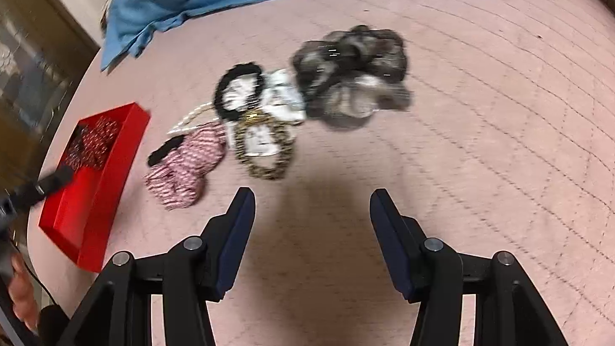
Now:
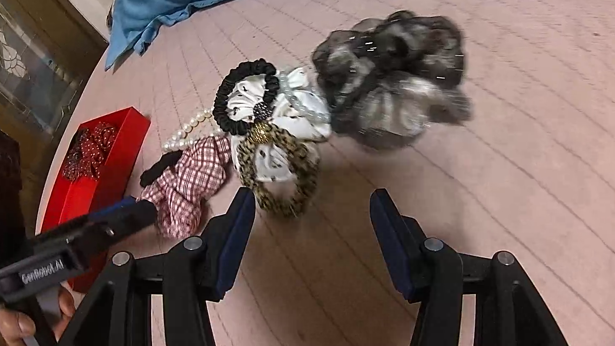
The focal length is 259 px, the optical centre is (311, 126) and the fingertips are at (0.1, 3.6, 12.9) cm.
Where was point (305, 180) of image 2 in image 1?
[284, 152]
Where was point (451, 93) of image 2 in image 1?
[396, 86]
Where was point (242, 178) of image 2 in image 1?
[235, 154]
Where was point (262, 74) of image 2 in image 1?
[252, 74]
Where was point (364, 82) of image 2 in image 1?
[329, 79]
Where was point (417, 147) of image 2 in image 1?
[368, 126]
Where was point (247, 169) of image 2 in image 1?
[240, 146]
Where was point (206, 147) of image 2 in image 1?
[206, 130]
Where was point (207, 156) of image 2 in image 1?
[207, 137]
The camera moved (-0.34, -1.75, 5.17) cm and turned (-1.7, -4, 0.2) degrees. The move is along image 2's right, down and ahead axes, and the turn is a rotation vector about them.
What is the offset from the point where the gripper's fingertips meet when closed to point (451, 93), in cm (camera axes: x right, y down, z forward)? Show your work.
Match in image 1: (396, 86)
Lens distortion: too large to triangulate
Estimated depth ≈ 13.2 cm
Right of the camera ≈ 8.0 cm
Down from the camera ≈ -1.9 cm
Offset = (right, down, depth) − fingertips = (8.0, -1.9, 13.2) − (0.1, 3.6, 12.9) = (7.9, -5.5, 0.3) cm
Between the fingers? no
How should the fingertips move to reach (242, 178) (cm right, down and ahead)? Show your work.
Match in image 1: (235, 154)
Lens distortion: small
Corrected for the turn = (235, 154) rotated by (1.7, 4, -0.2) degrees = (255, 146)
Parallax in y = 146 − 178 = -32 px
Pixels from centre = 146 − 126 = 20 px
Depth = (focal length × move down − pixels from centre × move ahead) ÷ parallax = (259 × (-1.75) − 20 × 5.17) ÷ (-32) = (-453.25 − 103.4) ÷ (-32) = -556.65 ÷ (-32) = 17.4 cm
Right of the camera ≈ -4.9 cm
Down from the camera ≈ 3.6 cm
Offset = (right, down, depth) − fingertips = (-4.9, 3.6, 17.4) − (0.1, 3.6, 12.9) = (-5.0, 0.0, 4.5) cm
Between the fingers? no
